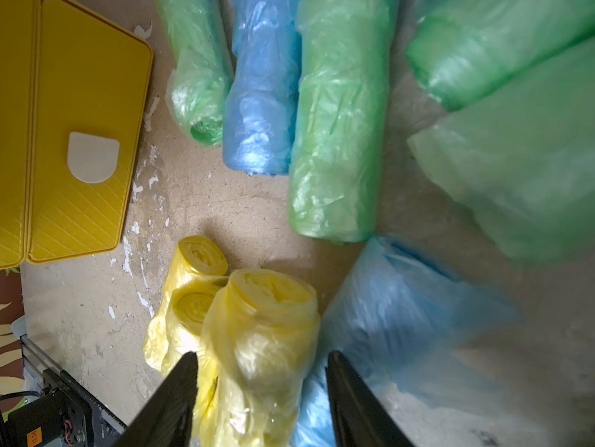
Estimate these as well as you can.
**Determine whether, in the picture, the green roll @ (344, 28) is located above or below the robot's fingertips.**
Above

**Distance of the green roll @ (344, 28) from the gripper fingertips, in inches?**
4.7in

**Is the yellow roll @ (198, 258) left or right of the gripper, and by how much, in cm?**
Left: 4.2cm

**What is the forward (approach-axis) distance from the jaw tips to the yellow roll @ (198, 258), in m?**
0.076m

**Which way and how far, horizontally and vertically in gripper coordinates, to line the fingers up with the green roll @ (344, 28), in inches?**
Right: 1.2in, up: 4.2in

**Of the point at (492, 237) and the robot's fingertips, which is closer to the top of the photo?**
The point at (492, 237)

